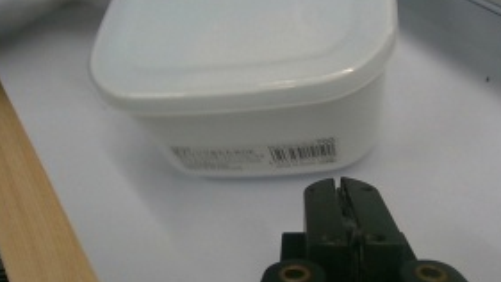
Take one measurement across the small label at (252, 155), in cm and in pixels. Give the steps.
Real size ≈ 6.9 cm
Endpoints: (181, 160), (336, 151)
Size in pixels = √((336 - 181)² + (160 - 151)²) = 155 px
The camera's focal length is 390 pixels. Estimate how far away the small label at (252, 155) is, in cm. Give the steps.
Depth = focal length × real size / size in pixels = 390 × 6.9 / 155 = 17.4 cm
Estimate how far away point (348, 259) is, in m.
0.079
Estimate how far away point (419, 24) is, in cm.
21.5
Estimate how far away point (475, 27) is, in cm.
20.8
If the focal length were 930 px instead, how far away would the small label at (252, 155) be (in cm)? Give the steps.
Depth = focal length × real size / size in pixels = 930 × 6.9 / 155 = 41.4 cm
